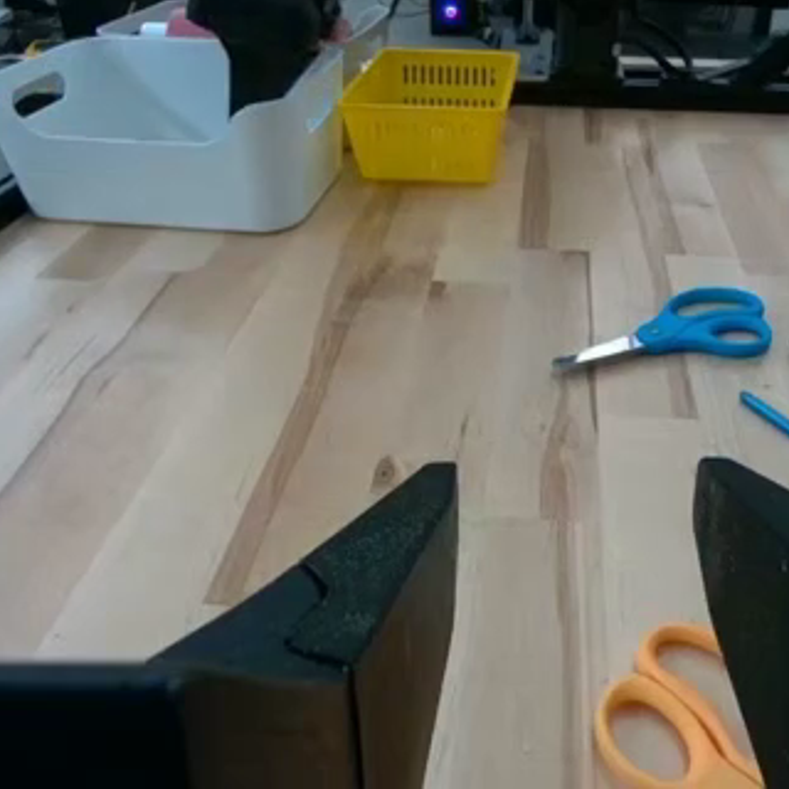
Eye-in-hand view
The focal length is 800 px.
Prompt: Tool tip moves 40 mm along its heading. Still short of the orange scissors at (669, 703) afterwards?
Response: yes

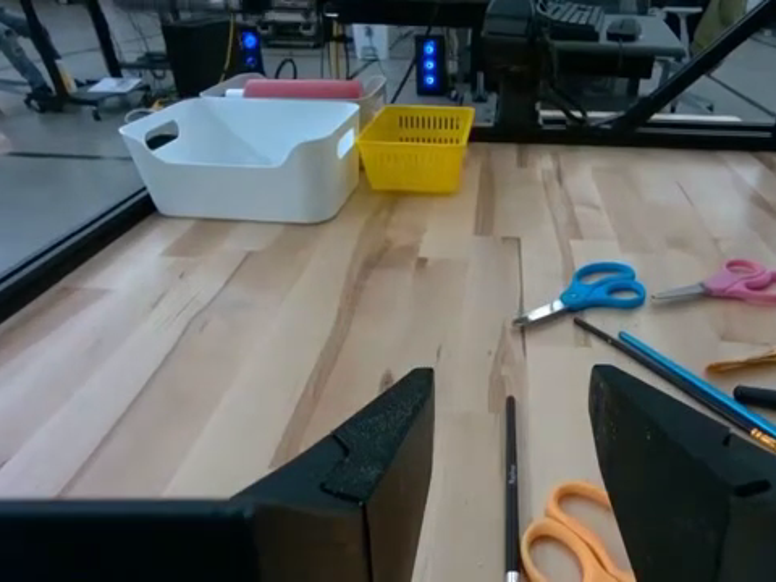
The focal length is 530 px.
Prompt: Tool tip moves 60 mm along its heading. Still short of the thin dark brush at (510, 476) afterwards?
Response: yes

